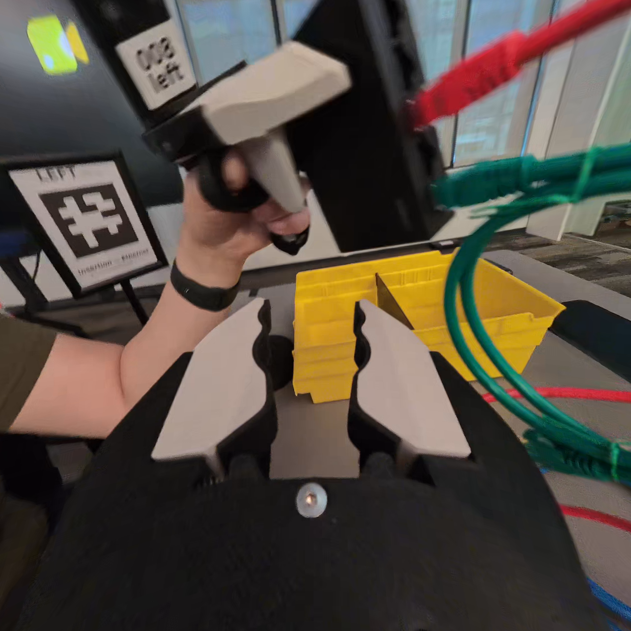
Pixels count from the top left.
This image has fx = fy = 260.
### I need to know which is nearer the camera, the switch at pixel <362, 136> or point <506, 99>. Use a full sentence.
Of the switch at pixel <362, 136> and point <506, 99>, the lower depth value goes to the switch at pixel <362, 136>.

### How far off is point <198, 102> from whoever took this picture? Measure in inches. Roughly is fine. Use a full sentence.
In this image, the depth of point <198, 102> is roughly 4 inches.

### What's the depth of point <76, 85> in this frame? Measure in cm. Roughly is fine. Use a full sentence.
Measured from the camera, point <76, 85> is 99 centimeters away.

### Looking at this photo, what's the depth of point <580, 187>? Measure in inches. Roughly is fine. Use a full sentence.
From where the picture was taken, point <580, 187> is about 3 inches away.

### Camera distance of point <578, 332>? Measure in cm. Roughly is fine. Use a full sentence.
The camera is separated from point <578, 332> by 39 centimeters.

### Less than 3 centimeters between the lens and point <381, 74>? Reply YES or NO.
NO

